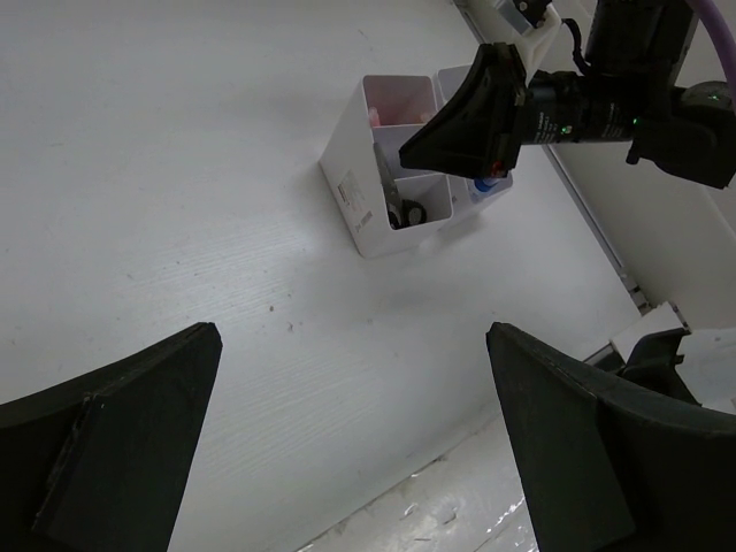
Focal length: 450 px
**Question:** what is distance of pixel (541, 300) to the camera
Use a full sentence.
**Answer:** Relative to the camera, pixel (541, 300) sits at a depth of 633 mm.

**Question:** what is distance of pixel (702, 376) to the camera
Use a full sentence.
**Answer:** Relative to the camera, pixel (702, 376) sits at a depth of 442 mm.

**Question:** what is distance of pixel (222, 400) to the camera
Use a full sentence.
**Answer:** Relative to the camera, pixel (222, 400) sits at a depth of 398 mm.

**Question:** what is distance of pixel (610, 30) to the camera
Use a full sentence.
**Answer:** Relative to the camera, pixel (610, 30) sits at a depth of 332 mm.

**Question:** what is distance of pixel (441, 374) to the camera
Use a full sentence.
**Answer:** Relative to the camera, pixel (441, 374) sits at a depth of 511 mm.

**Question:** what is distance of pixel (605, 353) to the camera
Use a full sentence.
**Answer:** Relative to the camera, pixel (605, 353) sits at a depth of 651 mm.

